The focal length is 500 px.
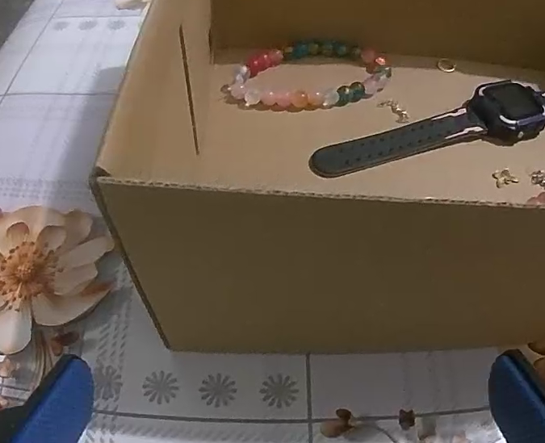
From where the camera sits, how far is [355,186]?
0.841ft

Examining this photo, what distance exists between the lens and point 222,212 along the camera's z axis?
0.392 ft

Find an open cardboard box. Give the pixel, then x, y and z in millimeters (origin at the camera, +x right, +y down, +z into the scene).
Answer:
[451,266], at (53, 13, 139)

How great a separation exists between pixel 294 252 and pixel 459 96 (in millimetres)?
221

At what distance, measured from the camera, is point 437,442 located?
0.594ft

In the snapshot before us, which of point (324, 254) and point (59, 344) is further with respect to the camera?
point (59, 344)

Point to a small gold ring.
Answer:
[445,64]

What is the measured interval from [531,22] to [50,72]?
1.105ft

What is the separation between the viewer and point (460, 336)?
191mm

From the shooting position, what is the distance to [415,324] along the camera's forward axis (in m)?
0.178

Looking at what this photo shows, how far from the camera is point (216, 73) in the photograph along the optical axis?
1.007 ft

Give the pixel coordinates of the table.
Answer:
(209, 395)

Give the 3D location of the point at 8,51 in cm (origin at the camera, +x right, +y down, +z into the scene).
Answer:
(-20.6, -13.1, 32.9)

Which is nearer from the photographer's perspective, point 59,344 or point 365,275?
point 365,275

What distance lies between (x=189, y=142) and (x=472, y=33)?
210 mm

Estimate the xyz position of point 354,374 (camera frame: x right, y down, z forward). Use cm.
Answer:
(3.4, 6.4, 20.0)

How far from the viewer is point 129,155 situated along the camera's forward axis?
0.132m

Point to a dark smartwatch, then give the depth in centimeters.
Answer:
(459, 129), 27.4 centimeters

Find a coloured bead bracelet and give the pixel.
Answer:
(306, 85)

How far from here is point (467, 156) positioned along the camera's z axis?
270mm

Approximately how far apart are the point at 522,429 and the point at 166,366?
150 mm

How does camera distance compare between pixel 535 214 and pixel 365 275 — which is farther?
pixel 365 275
